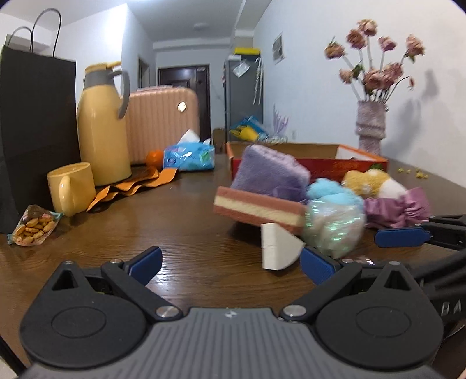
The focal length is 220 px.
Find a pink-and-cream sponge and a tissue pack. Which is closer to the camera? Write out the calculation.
Pink-and-cream sponge: pixel (258, 210), depth ≈ 22.3 cm
Tissue pack: pixel (189, 155), depth ≈ 54.5 cm
Depths: 22.3 < 54.5
Closer to the camera: pink-and-cream sponge
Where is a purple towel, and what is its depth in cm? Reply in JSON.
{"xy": [269, 174], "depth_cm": 27.5}
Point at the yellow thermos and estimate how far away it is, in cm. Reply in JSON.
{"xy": [102, 125], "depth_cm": 43.2}
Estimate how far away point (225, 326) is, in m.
0.053
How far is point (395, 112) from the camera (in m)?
0.757
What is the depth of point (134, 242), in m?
0.246
